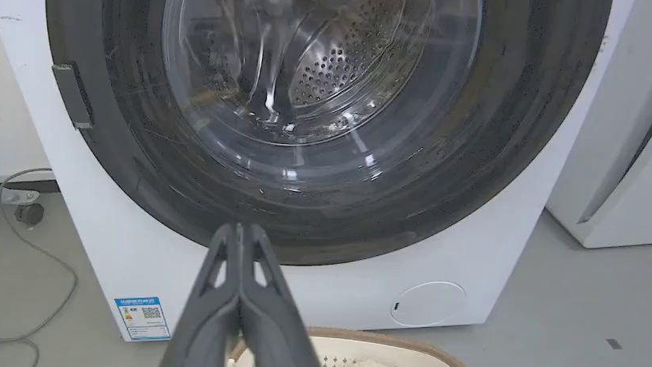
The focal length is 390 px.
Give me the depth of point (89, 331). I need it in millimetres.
I'd say 641 mm.

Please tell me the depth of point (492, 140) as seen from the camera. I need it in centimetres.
Looks like 44.2 cm.

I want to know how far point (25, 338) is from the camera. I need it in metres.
Estimated at 0.614 m.

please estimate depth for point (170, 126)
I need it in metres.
Close to 0.397 m.

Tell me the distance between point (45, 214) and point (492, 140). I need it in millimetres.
Roughly 1033 mm.

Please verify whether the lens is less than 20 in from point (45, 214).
No.

